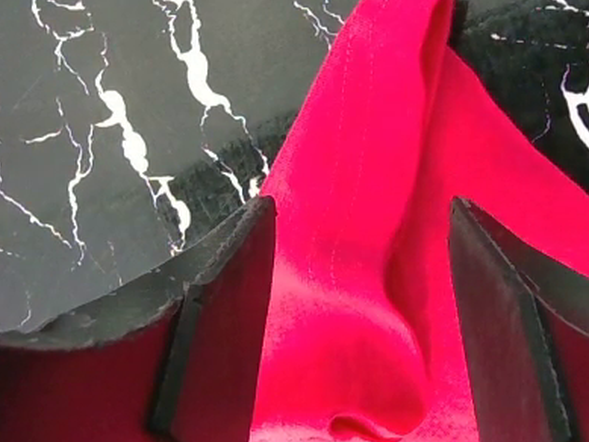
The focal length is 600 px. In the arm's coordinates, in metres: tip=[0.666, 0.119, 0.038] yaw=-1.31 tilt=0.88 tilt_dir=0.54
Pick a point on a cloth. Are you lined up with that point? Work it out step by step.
Cloth: at (364, 407)
Going straight down, the gripper lands at: (370, 206)
Offset right in the picture ≈ 0.001 m
Offset up in the picture ≈ -0.052 m
Picture right, in the arm's axes = (cos(yaw), sin(yaw)) = (cos(-1.31), sin(-1.31)) = (0.258, -0.966)
Picture up, in the arm's axes = (-sin(yaw), cos(yaw)) = (0.966, 0.258)
Move = offset right × picture right + offset up × picture up = 0.001 × (0.258, -0.966) + (-0.052) × (0.966, 0.258) = (-0.050, -0.014) m
New position = tip + move = (0.666, 0.119) + (-0.050, -0.014) = (0.616, 0.105) m
Distance to move = √((-0.050)² + (-0.014)²) = 0.052 m
Lined up (within 0.02 m)? 0.052 ≥ 0.02, so no
